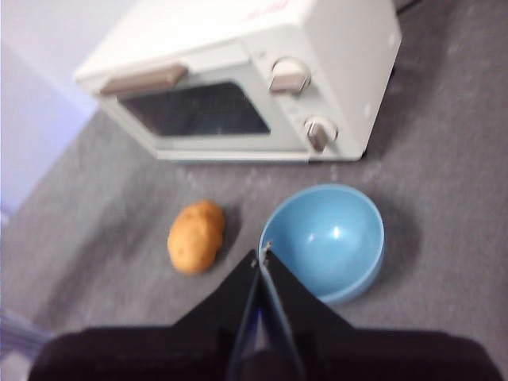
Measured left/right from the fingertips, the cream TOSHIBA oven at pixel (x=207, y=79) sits 6 cm to the left.
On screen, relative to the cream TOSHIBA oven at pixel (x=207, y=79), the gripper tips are lower.
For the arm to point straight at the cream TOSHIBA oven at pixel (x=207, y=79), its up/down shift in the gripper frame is 4 cm up.
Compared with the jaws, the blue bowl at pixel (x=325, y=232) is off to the right.
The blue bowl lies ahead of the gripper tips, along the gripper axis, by 23 cm.
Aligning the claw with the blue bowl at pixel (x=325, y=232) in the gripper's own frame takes 7 cm to the right and 11 cm down.
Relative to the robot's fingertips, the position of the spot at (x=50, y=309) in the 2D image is lower.
